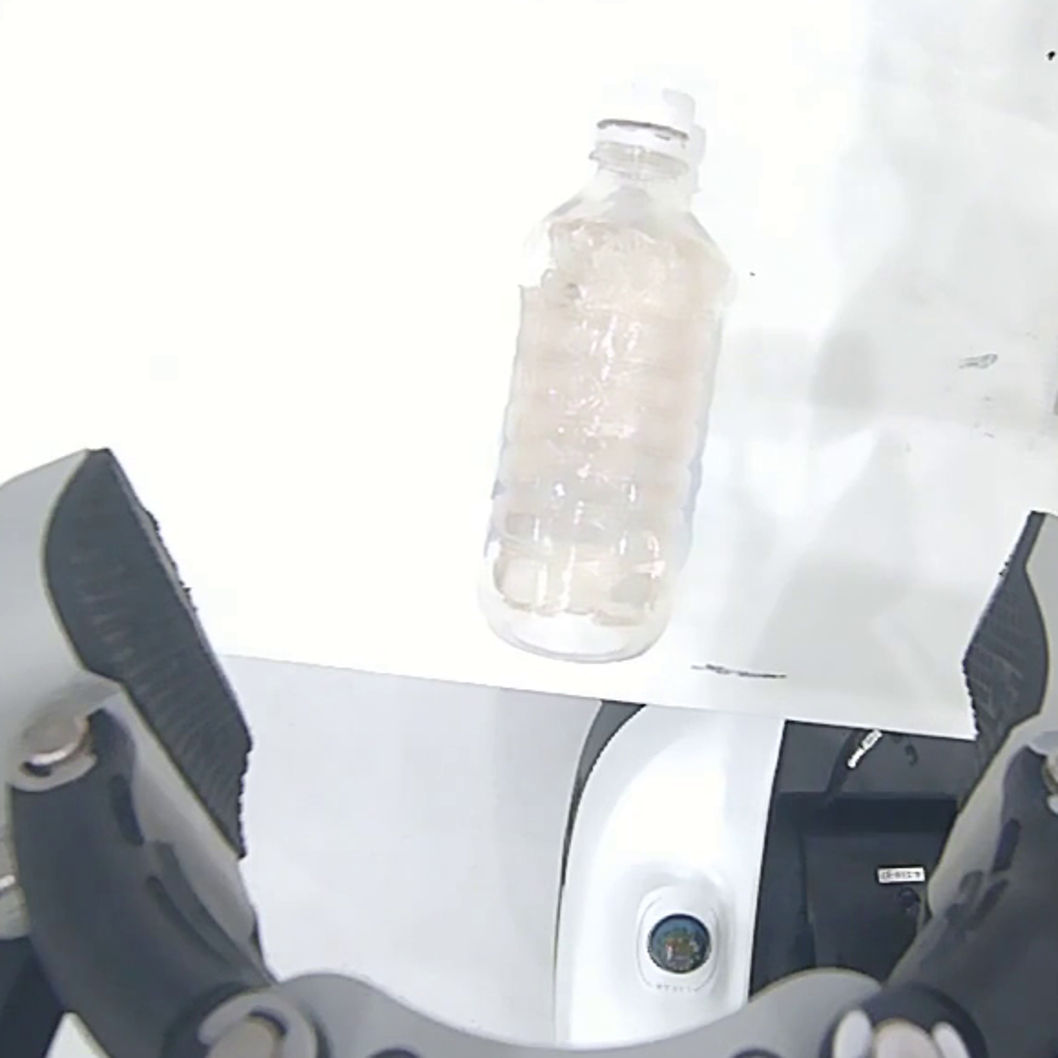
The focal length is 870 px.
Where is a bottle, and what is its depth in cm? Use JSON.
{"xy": [628, 287], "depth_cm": 26.4}
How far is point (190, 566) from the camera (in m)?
0.344
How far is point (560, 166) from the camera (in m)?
0.307
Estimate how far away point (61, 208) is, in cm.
31.8
